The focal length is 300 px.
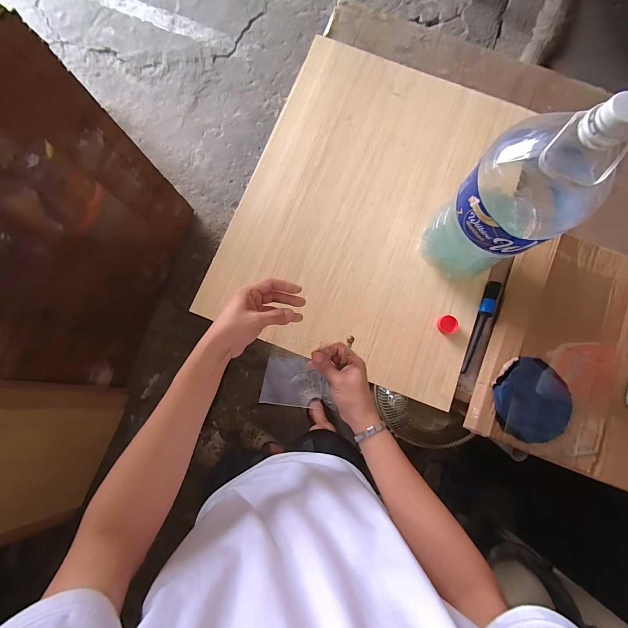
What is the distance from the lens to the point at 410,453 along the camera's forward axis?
133.1 centimetres

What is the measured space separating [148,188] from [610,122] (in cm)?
131.9

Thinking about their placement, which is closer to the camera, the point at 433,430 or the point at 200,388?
the point at 200,388

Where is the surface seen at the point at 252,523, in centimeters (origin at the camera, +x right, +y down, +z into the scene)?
(-7.5, 25.4, 36.4)

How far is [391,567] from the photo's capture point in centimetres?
27.9

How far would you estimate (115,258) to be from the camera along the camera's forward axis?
115.8 cm

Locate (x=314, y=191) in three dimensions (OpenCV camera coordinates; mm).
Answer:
(1, -292, 717)

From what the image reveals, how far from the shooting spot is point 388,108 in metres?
0.760

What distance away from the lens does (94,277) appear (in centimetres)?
110.3

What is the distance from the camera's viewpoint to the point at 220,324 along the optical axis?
0.399 meters

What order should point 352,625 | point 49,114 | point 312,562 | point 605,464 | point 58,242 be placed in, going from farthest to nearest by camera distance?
1. point 58,242
2. point 49,114
3. point 605,464
4. point 312,562
5. point 352,625

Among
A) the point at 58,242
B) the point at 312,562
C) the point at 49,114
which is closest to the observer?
the point at 312,562

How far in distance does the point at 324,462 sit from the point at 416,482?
0.164 meters

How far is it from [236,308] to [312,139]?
1.758ft

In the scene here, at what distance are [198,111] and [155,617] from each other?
6.301 feet

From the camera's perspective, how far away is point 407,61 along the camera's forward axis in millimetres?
787

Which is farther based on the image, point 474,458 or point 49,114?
point 474,458

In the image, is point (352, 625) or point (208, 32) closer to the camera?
point (352, 625)

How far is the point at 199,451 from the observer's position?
1.277 m

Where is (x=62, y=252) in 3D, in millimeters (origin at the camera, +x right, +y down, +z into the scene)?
(-825, -201, 988)

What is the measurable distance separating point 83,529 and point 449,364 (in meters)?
0.649

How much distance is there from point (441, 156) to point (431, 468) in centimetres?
123.9

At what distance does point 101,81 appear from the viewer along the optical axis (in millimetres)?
1561
